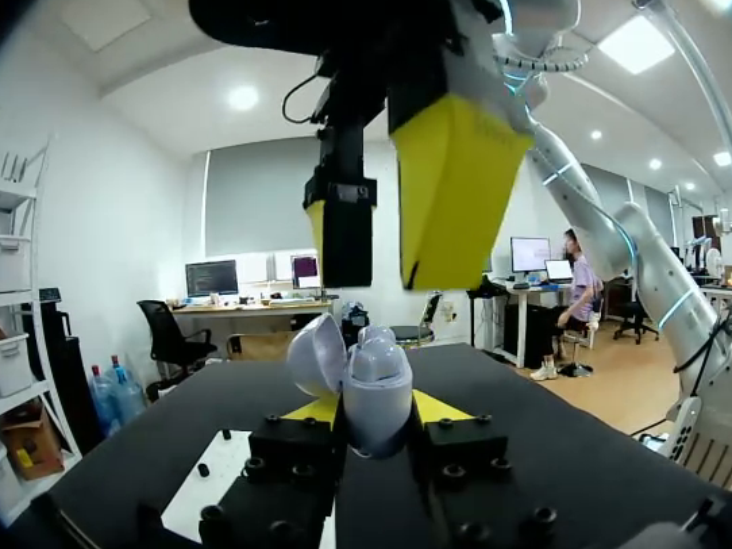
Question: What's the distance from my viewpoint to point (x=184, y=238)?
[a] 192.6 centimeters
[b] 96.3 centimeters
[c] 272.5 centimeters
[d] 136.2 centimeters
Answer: [c] 272.5 centimeters

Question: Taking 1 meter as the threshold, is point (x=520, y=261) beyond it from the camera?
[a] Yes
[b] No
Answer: [a] Yes

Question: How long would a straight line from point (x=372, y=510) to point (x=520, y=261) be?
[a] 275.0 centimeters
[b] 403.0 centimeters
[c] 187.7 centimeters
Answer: [a] 275.0 centimeters

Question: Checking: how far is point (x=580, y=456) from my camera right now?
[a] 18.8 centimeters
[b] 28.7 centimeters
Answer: [a] 18.8 centimeters

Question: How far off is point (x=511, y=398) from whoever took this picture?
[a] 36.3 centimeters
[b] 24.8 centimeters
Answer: [a] 36.3 centimeters

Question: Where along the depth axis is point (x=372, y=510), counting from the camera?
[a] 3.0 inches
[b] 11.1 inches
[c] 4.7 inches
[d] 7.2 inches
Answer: [d] 7.2 inches

